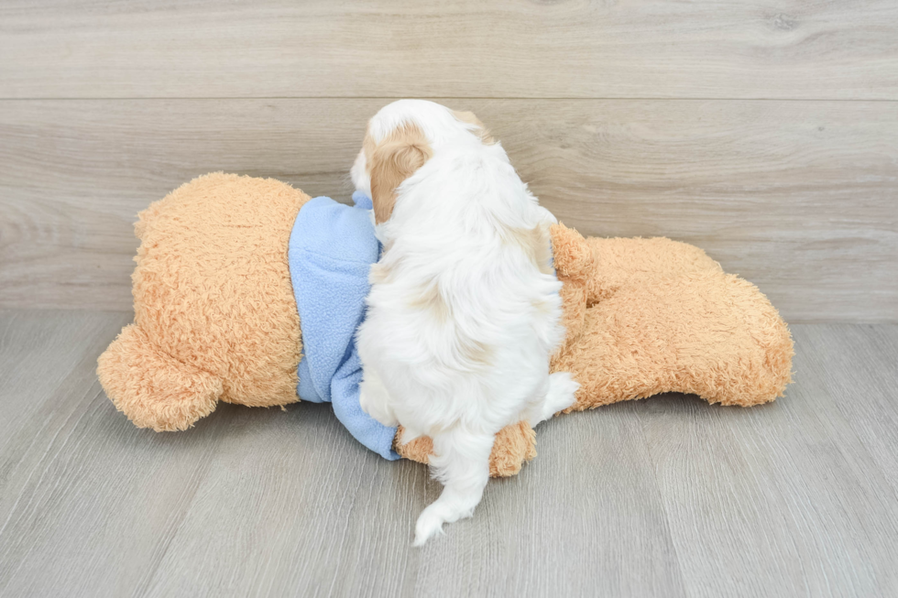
The blue fleece shirt on teddy bear at pixel (x=334, y=309) has a depth from the camera of 501 millimeters.
The distance from the plush teddy bear at pixel (x=317, y=288) to the blue fleece shirt on teddy bear at pixel (x=334, y=309) is 17 millimeters.
The distance from the camera to the spot at pixel (x=48, y=168) exceeds that to the plush teddy bear at pixel (x=317, y=288) by 103 millimeters.
Measured from the camera, the closer of the spot at pixel (x=476, y=396) and the spot at pixel (x=803, y=353) is the spot at pixel (x=476, y=396).
The straight-line distance between the spot at pixel (x=568, y=396) and the spot at pixel (x=48, y=168) is 431 millimeters.
The camera sees the spot at pixel (x=568, y=396) at a depth of 547 millimeters.
The 3D distance between the spot at pixel (x=803, y=353) and the spot at pixel (x=476, y=396) comes to 317 millimeters.
